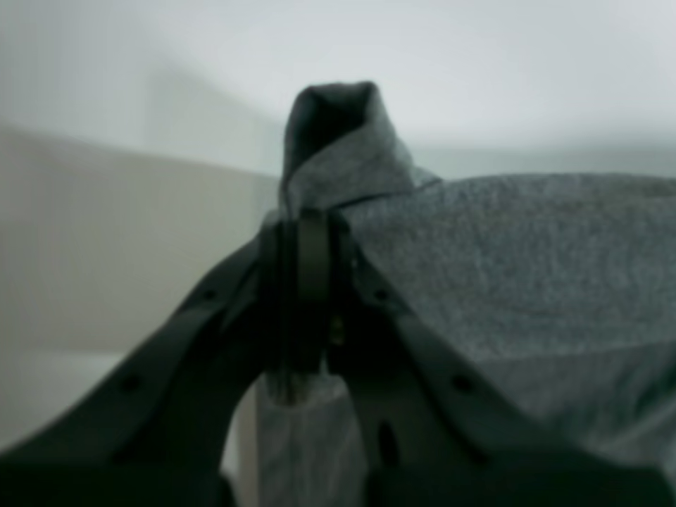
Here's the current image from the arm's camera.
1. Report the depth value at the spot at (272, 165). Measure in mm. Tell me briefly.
I'd estimate 166 mm.
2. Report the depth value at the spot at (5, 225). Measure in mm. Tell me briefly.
I'd estimate 143 mm.
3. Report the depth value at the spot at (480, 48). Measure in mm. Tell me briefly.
I'd estimate 190 mm.
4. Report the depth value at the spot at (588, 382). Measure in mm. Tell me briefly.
I'd estimate 173 mm.
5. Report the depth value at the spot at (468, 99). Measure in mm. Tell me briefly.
I'd estimate 186 mm.
